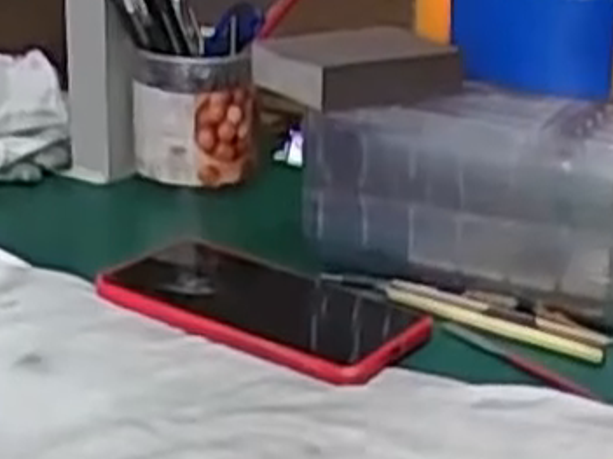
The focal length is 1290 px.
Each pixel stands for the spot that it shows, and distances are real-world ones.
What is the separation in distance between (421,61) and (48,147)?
0.872ft

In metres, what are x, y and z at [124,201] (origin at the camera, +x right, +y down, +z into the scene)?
(-0.112, -0.017, 0.811)

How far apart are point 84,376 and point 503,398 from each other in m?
0.190

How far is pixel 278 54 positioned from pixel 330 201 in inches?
3.48

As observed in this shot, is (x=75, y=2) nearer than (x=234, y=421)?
No

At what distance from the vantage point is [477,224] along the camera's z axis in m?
0.669

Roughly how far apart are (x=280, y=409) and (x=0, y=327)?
160mm

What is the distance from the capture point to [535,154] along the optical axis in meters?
0.653

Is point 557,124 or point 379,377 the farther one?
point 557,124

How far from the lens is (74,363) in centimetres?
60.7

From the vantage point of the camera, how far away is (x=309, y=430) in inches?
21.51

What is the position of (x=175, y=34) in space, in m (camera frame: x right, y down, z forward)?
(-0.077, -0.116, 0.775)

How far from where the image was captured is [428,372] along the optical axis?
59.3 centimetres

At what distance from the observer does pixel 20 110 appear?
0.844 meters

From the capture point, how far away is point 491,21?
706 millimetres

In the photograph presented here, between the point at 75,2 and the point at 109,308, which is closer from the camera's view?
the point at 109,308

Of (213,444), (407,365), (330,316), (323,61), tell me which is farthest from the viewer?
(330,316)

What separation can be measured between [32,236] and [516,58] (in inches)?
12.85

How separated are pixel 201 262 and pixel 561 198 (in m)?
0.256

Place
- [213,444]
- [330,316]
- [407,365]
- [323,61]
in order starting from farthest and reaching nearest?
1. [330,316]
2. [323,61]
3. [407,365]
4. [213,444]

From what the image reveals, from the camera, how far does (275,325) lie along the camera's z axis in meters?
0.855

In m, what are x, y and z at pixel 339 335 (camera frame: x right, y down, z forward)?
(0.019, 0.062, 0.752)

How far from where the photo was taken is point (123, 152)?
812 millimetres
